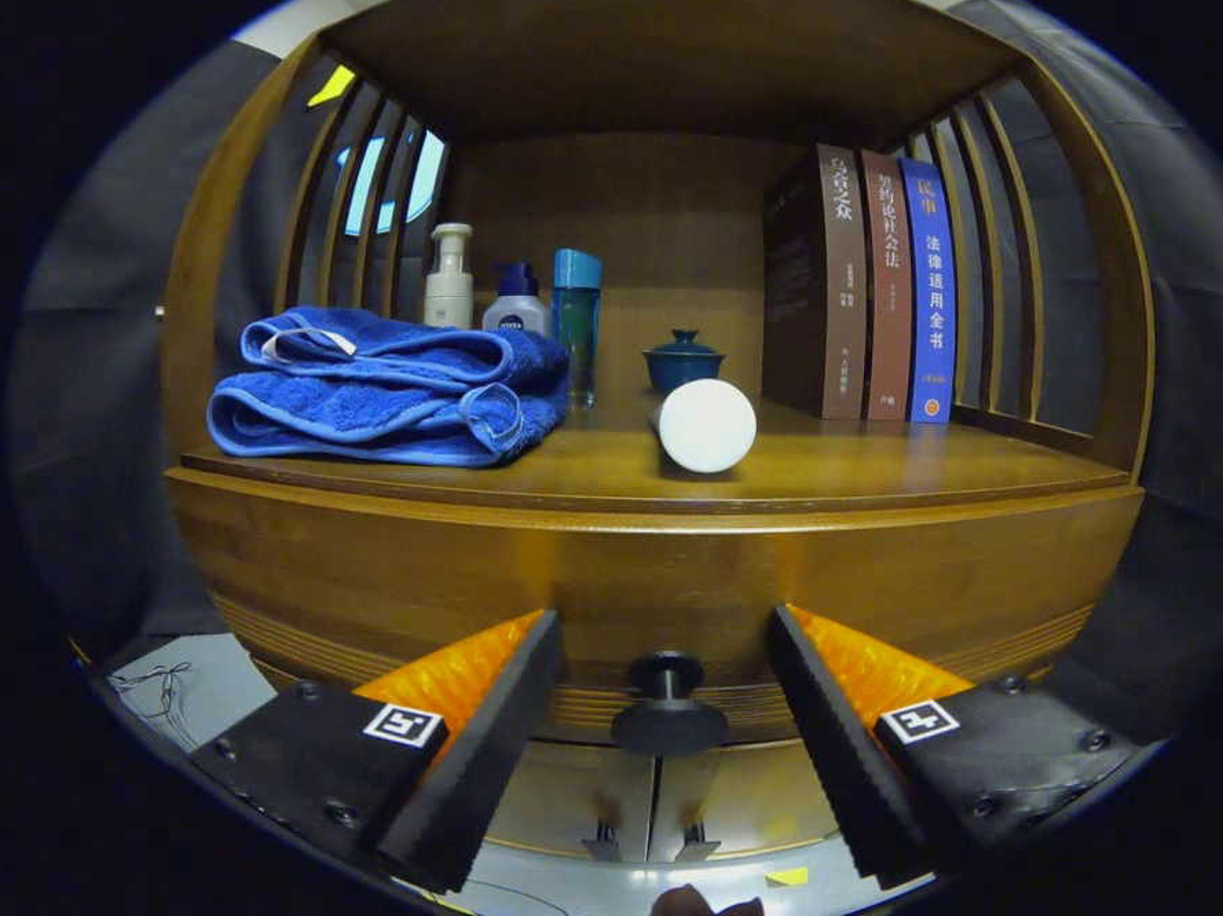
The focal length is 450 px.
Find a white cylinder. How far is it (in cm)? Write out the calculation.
Position in the image: (705, 418)
Edges: (663, 447), (750, 404)
Span in the image = sqrt((750 - 663)^2 + (447 - 404)^2) = 97 px
Actual span ≈ 3.7 cm
Depth = focal length * actual span / span in the image = 450 * 3.7 / 97 = 17.2 cm
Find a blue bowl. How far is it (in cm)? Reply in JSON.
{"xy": [681, 363], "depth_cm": 37.1}
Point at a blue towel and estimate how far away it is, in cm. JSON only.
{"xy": [374, 388], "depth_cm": 17.4}
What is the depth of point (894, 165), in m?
0.284
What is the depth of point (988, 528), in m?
0.134
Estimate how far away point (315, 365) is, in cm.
17.1
